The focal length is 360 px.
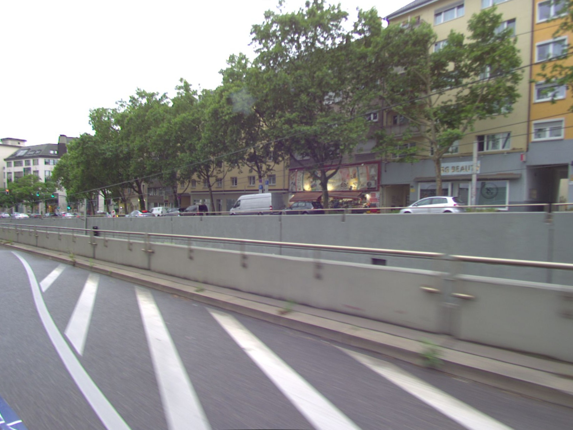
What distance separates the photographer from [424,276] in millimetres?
12401

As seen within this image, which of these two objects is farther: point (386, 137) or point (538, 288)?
point (386, 137)

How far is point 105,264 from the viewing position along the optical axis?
9.16 metres

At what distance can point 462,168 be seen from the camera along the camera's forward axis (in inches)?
1189

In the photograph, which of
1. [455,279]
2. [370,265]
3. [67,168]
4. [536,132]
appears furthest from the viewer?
[67,168]

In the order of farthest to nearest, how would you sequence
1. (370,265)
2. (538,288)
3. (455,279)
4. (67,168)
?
(67,168) → (370,265) → (455,279) → (538,288)

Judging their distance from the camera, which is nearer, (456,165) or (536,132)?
(536,132)

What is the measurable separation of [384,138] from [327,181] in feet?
23.3

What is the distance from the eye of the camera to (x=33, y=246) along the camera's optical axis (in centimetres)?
1499

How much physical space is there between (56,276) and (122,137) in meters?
48.5

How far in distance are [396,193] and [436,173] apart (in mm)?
11496

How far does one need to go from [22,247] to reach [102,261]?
7524 millimetres

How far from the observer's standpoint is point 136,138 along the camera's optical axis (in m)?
47.5

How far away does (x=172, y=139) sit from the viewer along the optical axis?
41.4 m

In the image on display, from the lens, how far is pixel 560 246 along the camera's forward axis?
32.8 feet

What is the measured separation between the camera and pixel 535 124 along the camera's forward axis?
26.8m

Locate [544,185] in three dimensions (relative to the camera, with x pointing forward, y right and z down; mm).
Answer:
(32731, 22771, -2572)

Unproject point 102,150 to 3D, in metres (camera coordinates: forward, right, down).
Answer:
(51.87, -27.46, -9.37)

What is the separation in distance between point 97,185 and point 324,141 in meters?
50.4

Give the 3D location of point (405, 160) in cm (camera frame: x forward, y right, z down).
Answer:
(2745, 896, -401)

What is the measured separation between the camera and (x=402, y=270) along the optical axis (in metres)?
12.8

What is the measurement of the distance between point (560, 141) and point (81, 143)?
182 ft

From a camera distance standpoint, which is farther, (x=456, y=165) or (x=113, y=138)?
(x=113, y=138)
